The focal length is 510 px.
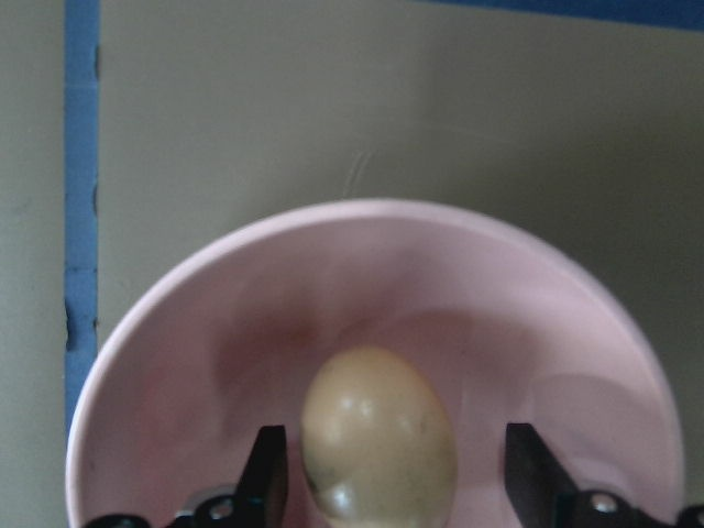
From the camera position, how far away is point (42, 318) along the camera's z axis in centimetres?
15.9

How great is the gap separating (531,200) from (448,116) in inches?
1.41

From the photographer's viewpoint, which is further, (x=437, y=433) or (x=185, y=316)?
(x=437, y=433)

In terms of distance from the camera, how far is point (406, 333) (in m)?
0.155

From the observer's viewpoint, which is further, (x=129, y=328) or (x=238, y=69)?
(x=238, y=69)

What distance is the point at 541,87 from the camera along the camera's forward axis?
0.484ft

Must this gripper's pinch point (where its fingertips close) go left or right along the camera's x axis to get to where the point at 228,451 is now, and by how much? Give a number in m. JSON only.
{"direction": "left", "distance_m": 0.051}

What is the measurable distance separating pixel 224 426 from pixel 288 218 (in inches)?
3.29

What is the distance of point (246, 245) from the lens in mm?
100

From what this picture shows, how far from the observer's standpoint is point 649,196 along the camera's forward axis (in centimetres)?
15.4

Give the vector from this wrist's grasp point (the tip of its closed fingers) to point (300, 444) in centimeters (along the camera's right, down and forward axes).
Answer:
(-2.7, -0.8, -1.9)

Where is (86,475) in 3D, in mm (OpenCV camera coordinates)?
(-60, 47, 112)

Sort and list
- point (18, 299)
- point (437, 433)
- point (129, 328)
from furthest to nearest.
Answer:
point (18, 299) → point (437, 433) → point (129, 328)

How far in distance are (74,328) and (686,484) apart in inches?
8.26

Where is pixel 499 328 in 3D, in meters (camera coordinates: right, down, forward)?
(0.039, 0.018, 0.140)

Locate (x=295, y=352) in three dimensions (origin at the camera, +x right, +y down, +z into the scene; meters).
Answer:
(-0.019, 0.027, 0.155)

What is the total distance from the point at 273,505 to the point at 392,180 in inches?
3.62

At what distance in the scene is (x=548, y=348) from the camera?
130 mm

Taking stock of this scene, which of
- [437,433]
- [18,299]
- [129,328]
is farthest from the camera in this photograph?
[18,299]

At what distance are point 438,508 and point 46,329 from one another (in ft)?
0.425

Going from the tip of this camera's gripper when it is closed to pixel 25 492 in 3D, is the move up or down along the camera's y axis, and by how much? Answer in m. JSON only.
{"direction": "down", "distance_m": 0.019}

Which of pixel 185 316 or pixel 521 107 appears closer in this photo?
pixel 185 316

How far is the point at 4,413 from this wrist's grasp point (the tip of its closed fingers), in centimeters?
12.7

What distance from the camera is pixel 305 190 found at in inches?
5.94

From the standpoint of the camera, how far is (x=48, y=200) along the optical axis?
152 millimetres

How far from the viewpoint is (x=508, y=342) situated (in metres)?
0.141

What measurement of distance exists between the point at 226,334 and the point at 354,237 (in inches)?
1.93
